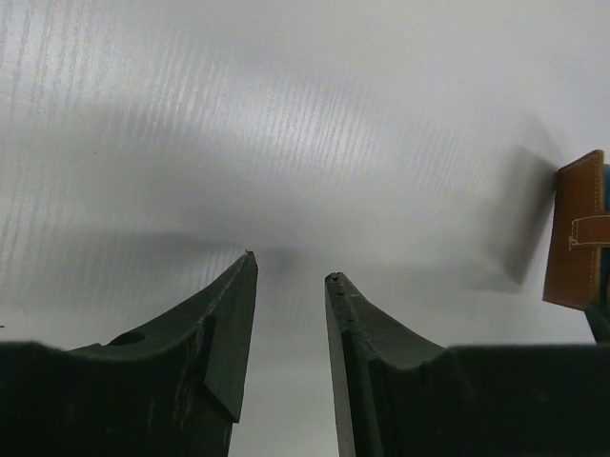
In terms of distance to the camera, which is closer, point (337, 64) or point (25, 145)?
point (25, 145)

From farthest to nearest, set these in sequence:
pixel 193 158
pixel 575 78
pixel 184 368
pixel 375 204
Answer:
pixel 575 78 > pixel 375 204 > pixel 193 158 > pixel 184 368

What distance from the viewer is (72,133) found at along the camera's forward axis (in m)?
0.138

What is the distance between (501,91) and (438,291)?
0.452 feet

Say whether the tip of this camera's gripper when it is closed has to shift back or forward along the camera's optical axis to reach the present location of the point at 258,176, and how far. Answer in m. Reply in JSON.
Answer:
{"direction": "forward", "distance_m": 0.027}

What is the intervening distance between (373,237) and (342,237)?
22 mm

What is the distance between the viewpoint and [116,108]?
142 millimetres

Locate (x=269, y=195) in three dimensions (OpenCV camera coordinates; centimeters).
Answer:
(-1.9, -1.8, 18.1)

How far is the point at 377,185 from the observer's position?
0.690 feet

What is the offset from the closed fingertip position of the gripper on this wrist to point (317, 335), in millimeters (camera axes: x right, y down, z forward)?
(12, 41, 69)

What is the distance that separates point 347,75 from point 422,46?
51mm

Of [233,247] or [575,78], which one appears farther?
[575,78]

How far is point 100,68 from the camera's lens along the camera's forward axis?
0.448 ft

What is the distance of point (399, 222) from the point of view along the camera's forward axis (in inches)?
8.88

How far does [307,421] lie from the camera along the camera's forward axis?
0.762 ft

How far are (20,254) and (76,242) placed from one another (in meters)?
0.019

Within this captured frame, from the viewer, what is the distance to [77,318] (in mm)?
155

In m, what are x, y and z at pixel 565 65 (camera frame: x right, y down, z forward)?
(0.183, -0.119, 0.261)

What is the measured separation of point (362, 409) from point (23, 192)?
0.142 meters

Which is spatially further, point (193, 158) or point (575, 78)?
point (575, 78)

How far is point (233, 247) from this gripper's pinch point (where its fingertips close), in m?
0.044

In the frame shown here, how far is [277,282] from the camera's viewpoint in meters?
0.196

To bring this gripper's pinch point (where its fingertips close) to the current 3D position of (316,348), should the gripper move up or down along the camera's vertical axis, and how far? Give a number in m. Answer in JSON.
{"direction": "down", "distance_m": 0.050}

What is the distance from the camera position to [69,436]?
1.50 inches

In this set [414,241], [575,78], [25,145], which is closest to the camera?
[25,145]

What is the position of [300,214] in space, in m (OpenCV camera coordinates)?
(-0.003, -0.009, 0.192)
